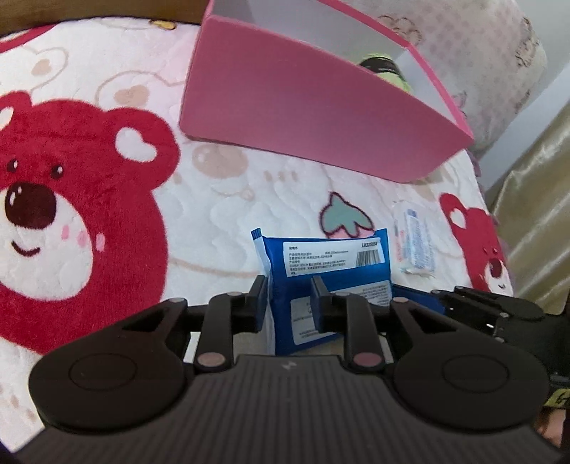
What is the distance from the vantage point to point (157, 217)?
0.173m

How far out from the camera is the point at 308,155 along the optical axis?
0.251m

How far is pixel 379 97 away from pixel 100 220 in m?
0.226

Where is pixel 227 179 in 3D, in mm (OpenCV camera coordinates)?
(-49, -34, 214)

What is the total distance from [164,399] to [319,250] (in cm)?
14.0

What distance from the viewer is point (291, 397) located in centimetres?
4.8

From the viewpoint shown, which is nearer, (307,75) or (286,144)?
(307,75)

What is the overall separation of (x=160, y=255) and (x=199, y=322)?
89 mm

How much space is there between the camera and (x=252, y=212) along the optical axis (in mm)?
210

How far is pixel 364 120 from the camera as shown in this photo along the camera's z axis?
20.7 centimetres

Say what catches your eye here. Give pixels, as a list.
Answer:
- gold curtain [534, 214]

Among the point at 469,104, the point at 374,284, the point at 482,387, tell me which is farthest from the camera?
the point at 469,104

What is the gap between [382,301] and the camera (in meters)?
0.188

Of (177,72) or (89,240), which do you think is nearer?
(89,240)

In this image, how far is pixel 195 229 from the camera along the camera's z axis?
18.3 cm

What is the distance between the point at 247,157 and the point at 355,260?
0.419 ft

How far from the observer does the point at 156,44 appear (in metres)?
0.236

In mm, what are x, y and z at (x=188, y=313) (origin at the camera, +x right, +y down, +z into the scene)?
(-38, 36, 92)
